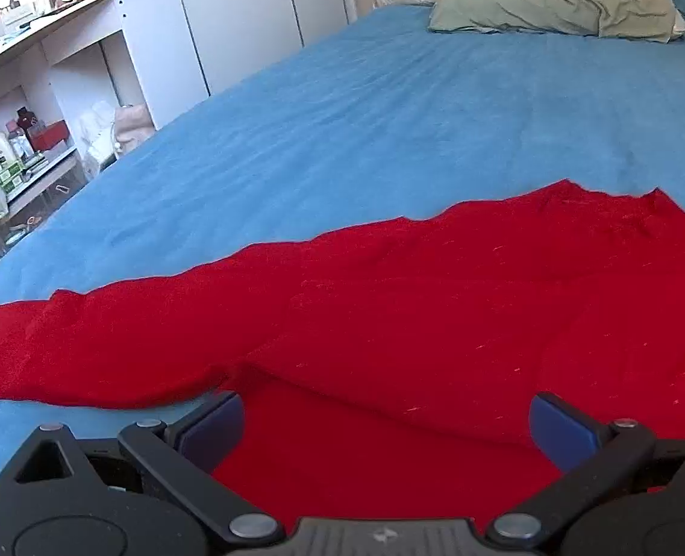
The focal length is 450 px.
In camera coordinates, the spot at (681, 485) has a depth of 0.053 metres.
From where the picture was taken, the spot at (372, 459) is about 0.209 metres away.
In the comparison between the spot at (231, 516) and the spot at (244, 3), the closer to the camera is the spot at (231, 516).
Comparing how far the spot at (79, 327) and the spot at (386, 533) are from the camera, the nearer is the spot at (386, 533).
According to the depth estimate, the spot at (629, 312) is 0.247 metres from the camera.
